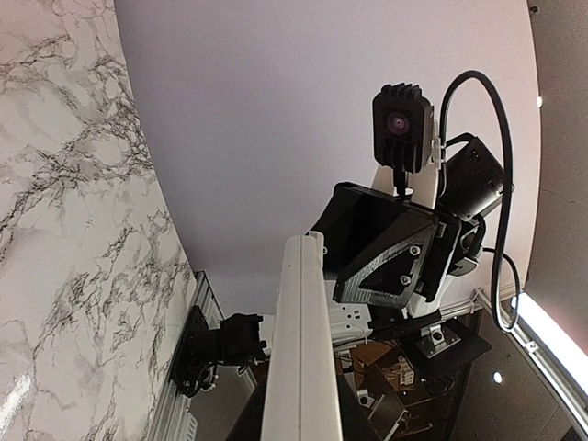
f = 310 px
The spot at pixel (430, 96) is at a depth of 57.8 centimetres.
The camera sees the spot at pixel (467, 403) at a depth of 306.9 centimetres.
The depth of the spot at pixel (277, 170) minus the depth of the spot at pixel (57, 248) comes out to 35.3 centimetres.
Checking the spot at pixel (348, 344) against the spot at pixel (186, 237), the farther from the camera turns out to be the spot at pixel (348, 344).
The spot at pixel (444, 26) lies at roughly 51.6 centimetres from the camera.
